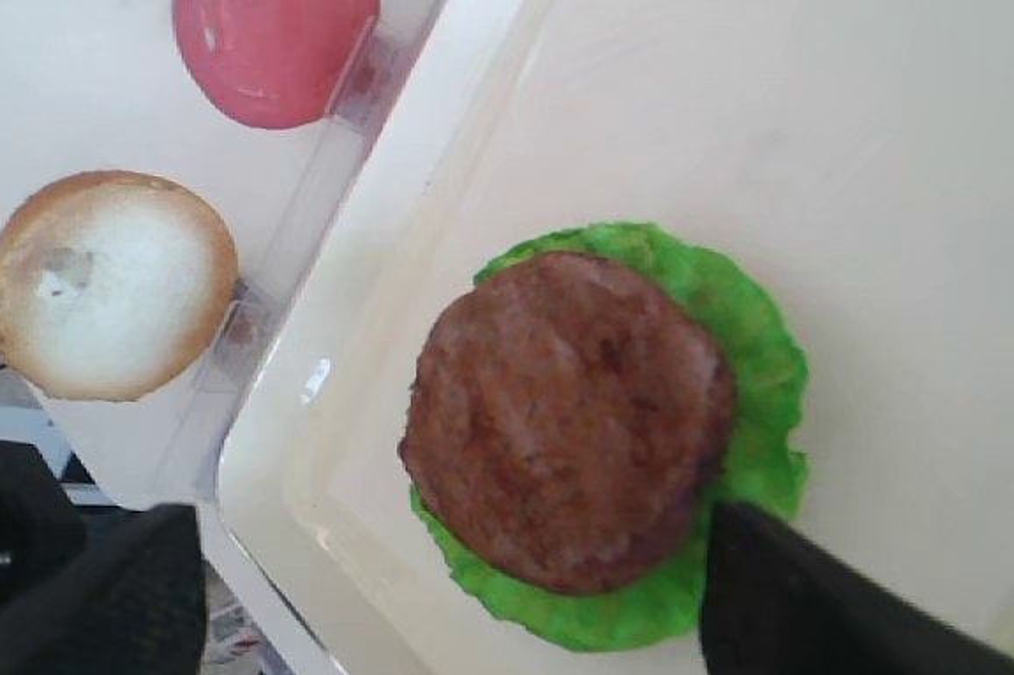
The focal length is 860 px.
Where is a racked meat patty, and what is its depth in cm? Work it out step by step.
Position in the image: (558, 430)
Edge pixels: (495, 565), (636, 275)
Size in the image = √((636 − 495)² + (565 − 275)²) = 322 px
Real size ≈ 8.3 cm
Distance from the camera = focal length × real size ÷ size in the image = 860 × 8.3 ÷ 322 = 22.2 cm
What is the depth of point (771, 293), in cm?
23.5
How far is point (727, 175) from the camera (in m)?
0.25
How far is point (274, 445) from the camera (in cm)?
33.9
